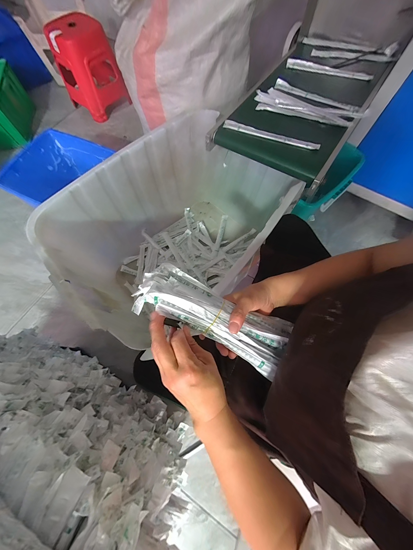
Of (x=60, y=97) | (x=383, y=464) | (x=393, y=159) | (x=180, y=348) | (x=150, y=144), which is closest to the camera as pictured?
(x=383, y=464)

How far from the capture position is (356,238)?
1.003 meters

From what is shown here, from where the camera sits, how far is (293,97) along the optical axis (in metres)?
0.629

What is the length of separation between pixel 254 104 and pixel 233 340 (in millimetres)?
716

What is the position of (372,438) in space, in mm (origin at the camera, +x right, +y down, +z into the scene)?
(124, 123, 155)

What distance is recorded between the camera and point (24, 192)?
90.4cm

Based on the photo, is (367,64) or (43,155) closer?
(367,64)

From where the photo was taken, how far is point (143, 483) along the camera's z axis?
301 millimetres

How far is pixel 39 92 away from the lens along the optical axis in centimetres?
137.5

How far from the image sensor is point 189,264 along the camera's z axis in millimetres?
877

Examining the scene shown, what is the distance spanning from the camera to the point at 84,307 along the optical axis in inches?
18.48

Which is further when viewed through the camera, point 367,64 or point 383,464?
point 367,64

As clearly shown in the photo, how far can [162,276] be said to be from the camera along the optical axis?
28.9 cm

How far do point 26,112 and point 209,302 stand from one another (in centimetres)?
169.8

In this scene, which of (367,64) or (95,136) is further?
(95,136)

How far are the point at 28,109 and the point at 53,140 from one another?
22.79 inches

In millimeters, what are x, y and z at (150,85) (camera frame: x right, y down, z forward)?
(-191, -643, 699)

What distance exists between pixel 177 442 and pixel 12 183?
3.728 feet

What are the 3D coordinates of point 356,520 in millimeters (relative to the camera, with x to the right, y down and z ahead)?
(102, 167, 140)

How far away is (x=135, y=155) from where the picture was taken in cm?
65.2

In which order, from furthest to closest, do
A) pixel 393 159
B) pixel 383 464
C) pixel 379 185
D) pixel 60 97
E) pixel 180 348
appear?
pixel 60 97 > pixel 379 185 > pixel 393 159 > pixel 180 348 > pixel 383 464

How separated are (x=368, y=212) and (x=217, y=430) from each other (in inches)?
47.44

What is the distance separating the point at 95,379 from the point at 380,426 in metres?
0.475
